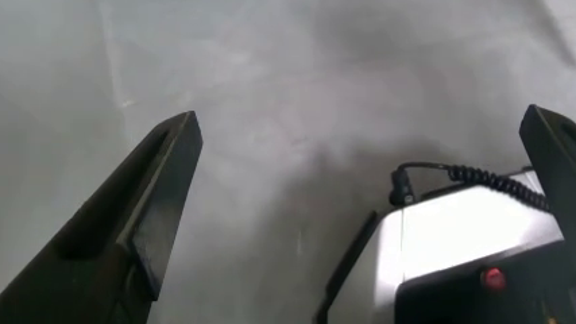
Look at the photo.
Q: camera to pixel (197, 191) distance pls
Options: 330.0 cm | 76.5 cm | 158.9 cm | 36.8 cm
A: 76.5 cm
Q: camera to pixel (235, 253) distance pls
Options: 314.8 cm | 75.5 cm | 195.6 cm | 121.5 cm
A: 75.5 cm
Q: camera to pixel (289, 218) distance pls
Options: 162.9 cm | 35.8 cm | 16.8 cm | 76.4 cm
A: 76.4 cm
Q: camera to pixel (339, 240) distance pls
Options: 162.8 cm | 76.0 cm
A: 76.0 cm
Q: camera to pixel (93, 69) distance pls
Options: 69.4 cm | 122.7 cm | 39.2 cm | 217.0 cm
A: 69.4 cm
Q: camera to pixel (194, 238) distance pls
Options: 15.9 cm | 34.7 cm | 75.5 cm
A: 75.5 cm
